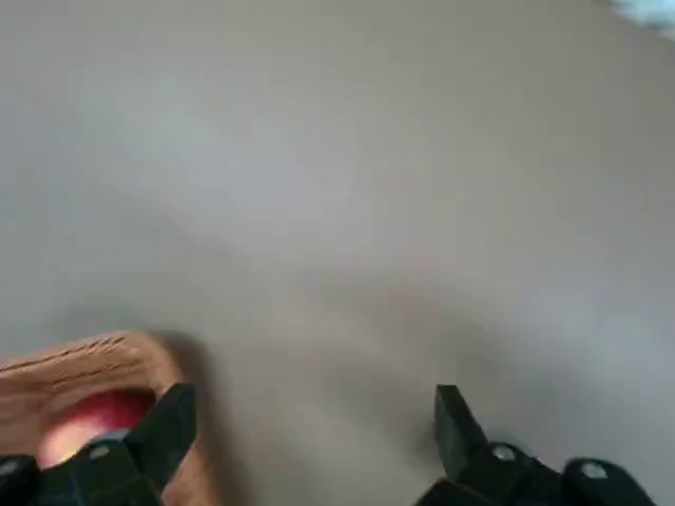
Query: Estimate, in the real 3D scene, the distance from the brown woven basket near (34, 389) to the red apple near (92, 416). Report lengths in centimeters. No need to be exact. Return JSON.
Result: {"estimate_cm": 10}
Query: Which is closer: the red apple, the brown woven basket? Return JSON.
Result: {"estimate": "red apple"}
